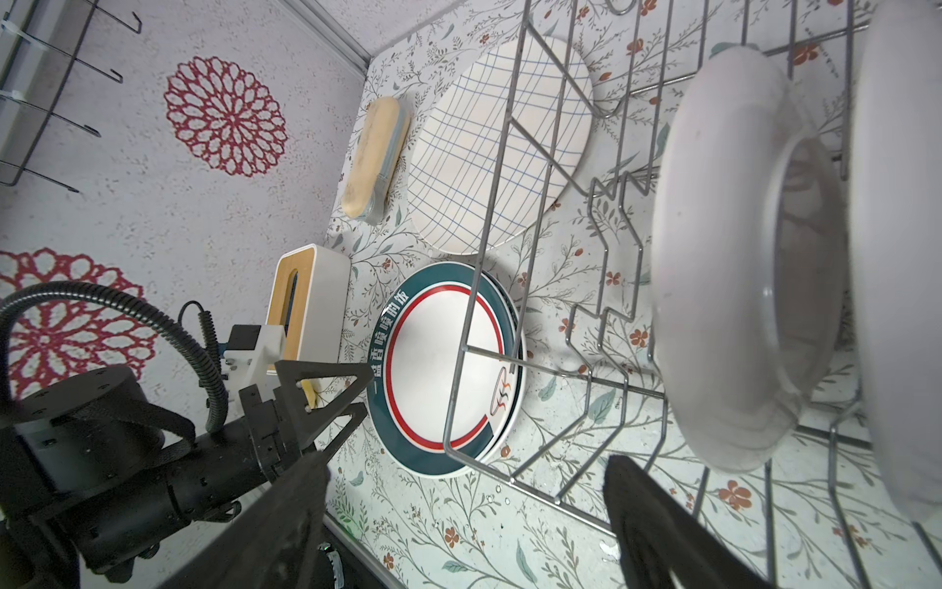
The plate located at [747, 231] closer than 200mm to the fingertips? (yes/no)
Yes

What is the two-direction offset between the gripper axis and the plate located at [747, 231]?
95mm to the right, then 53mm up

